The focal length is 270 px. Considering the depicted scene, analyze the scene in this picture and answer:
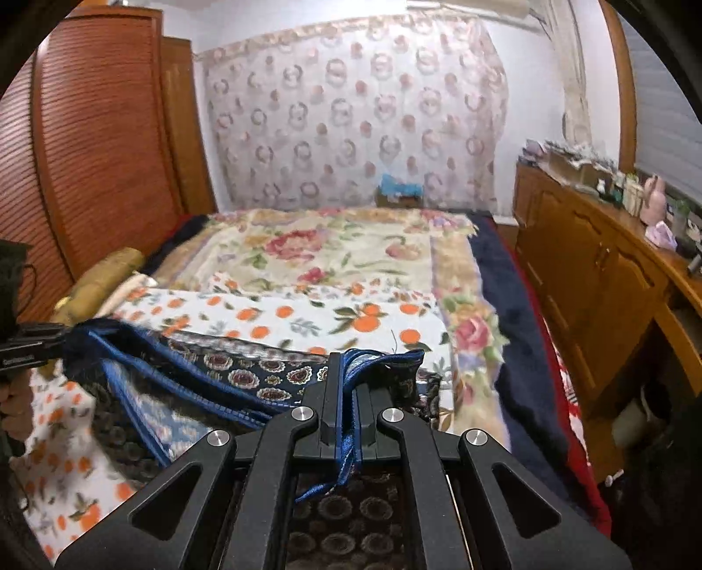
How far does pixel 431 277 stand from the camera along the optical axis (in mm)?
825

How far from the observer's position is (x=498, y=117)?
53.09 inches

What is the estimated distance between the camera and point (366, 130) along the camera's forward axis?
165.1 centimetres

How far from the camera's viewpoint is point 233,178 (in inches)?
79.14

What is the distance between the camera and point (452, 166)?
164.1 cm

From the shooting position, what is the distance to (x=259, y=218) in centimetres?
134.0

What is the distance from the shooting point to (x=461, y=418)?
1.407 ft

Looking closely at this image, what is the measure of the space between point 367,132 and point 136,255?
171.9 cm

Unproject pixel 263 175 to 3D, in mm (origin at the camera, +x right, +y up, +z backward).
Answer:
(-630, 917, -1956)

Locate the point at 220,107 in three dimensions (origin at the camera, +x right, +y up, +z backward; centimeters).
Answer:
(-98.1, 146.6, -163.6)

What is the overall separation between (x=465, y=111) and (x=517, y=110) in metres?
0.43

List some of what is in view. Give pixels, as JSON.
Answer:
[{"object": "slatted reddish-brown wardrobe", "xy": [101, 145]}, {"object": "long wooden sideboard", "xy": [592, 272]}]

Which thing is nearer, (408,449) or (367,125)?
(408,449)

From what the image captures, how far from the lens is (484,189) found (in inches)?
65.67

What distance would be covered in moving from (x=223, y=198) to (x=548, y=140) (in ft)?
8.13

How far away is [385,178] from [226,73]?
1.56 m

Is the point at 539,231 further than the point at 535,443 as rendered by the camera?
Yes
